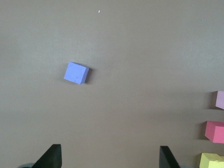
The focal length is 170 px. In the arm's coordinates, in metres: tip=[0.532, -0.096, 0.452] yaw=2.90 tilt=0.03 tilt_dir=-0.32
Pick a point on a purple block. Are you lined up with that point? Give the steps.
Purple block: at (77, 72)
Going straight down, the gripper lands at: (121, 97)
Error right in the picture: about -0.146 m
Error up in the picture: about 0.092 m
Picture right, in the arm's axes = (cos(yaw), sin(yaw)) = (cos(2.90), sin(2.90)) = (-0.971, 0.239)
Picture up, in the arm's axes = (-sin(yaw), cos(yaw)) = (-0.239, -0.971)
Move = error right * picture right + error up * picture up = -0.146 * (-0.971, 0.239) + 0.092 * (-0.239, -0.971) = (0.120, -0.124) m
Goal = tip + move = (0.532, -0.096) + (0.120, -0.124) = (0.652, -0.220) m
Length of the move = sqrt(0.120^2 + (-0.124)^2) = 0.173 m
Lined up (within 0.02 m)? 0.173 >= 0.02, so no
